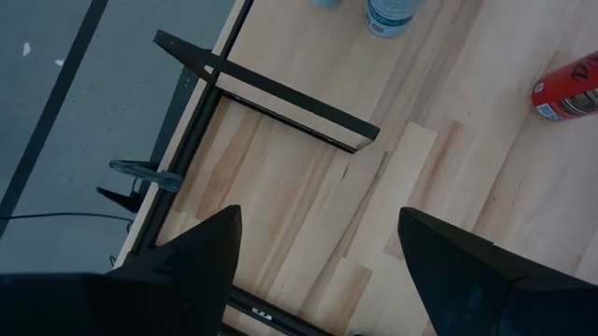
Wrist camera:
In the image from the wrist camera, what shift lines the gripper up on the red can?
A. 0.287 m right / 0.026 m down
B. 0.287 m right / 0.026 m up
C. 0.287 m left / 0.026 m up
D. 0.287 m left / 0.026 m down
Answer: B
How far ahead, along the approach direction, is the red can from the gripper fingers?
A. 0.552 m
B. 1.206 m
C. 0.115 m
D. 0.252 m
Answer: D
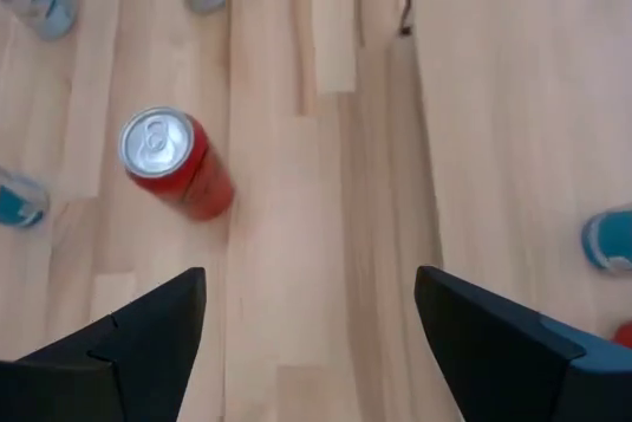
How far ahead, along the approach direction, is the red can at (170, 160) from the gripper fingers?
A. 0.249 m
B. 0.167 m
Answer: B
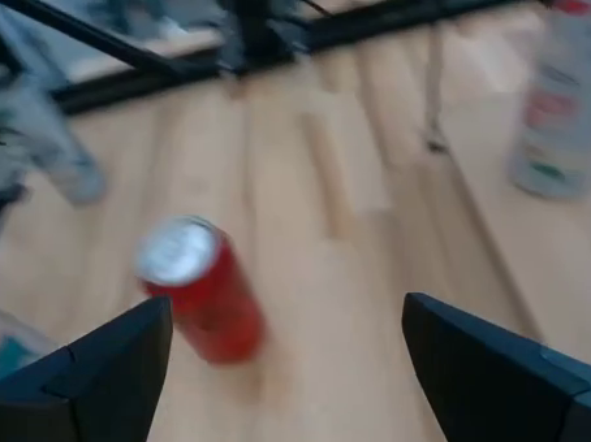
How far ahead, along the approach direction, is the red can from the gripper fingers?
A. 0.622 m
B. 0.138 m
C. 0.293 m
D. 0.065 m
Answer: B
